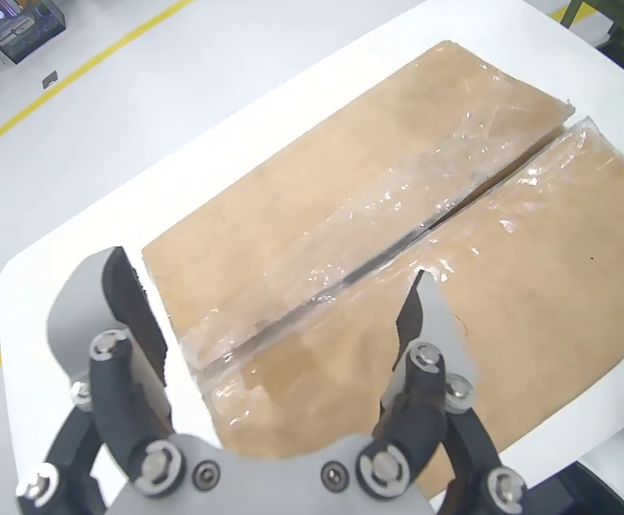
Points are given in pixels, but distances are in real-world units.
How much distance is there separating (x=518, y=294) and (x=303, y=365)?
0.445 feet

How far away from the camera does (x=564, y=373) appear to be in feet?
0.573

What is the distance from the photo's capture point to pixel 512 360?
0.592ft

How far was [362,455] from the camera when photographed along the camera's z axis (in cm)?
6.2

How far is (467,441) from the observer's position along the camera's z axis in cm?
8.2

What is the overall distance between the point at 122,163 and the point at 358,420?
1.597 m

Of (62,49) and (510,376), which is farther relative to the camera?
(62,49)

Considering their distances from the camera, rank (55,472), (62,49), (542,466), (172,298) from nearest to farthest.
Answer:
1. (55,472)
2. (172,298)
3. (542,466)
4. (62,49)

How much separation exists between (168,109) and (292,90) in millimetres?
1264

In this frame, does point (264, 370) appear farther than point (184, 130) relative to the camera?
No

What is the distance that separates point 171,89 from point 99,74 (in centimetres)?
61.6

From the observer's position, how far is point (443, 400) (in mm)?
79

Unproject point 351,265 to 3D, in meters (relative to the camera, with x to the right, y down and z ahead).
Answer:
(0.026, 0.006, 0.207)

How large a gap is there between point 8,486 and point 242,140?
1513 mm

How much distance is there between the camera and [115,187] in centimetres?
129.8

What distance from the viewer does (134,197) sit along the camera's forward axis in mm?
467

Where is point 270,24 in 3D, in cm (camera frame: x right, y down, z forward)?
(-21.0, -121.0, 153.8)

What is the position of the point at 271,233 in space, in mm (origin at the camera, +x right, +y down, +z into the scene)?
(-30, -18, 225)

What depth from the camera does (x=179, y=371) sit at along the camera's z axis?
1.194 ft

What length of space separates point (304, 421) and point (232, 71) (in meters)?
1.683

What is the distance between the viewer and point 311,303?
20.2 cm

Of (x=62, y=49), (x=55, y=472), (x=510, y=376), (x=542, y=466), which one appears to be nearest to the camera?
(x=55, y=472)

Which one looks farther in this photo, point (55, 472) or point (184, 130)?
point (184, 130)
